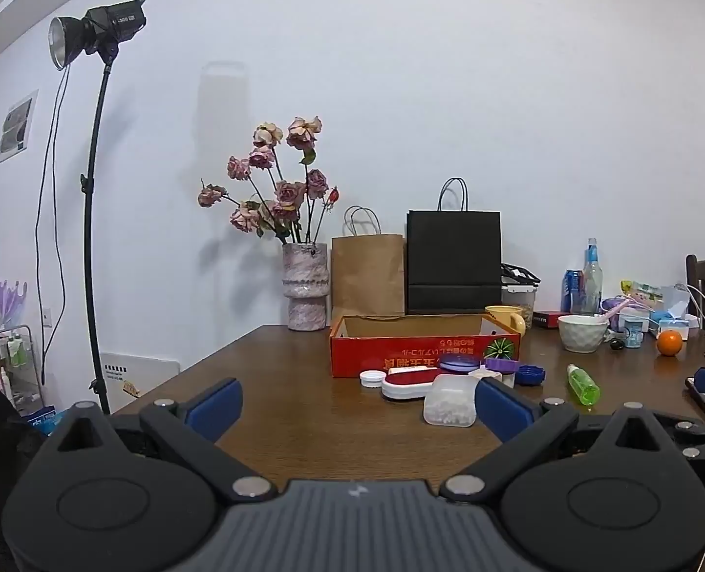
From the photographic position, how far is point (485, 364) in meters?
0.519

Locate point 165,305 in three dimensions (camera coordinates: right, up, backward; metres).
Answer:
(-0.650, -0.067, -1.151)

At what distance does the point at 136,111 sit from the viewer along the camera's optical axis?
1.106m

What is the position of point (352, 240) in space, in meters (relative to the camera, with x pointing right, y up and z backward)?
(-0.002, 0.128, -1.022)

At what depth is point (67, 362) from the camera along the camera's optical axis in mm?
1233

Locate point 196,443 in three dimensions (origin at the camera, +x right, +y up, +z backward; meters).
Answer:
(-0.036, -0.036, -0.072)

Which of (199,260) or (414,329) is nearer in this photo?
(414,329)

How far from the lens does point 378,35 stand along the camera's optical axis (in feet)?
3.262

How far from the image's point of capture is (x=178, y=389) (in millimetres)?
520

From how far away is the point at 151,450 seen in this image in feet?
0.267

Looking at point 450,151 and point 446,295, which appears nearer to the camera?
point 446,295

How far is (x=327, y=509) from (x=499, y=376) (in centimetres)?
49.8

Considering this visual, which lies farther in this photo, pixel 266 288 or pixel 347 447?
pixel 266 288

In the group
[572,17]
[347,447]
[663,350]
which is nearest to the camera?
[347,447]

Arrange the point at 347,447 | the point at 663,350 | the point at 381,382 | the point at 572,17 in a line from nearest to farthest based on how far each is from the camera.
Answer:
the point at 347,447, the point at 381,382, the point at 663,350, the point at 572,17

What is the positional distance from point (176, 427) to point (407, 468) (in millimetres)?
297

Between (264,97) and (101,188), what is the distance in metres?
0.736

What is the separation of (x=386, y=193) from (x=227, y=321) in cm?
63.7

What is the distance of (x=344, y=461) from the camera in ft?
1.114

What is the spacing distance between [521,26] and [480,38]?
0.605 feet

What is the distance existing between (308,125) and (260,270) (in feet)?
1.657

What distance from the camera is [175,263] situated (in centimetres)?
113.2

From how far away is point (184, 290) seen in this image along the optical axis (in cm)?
113.7
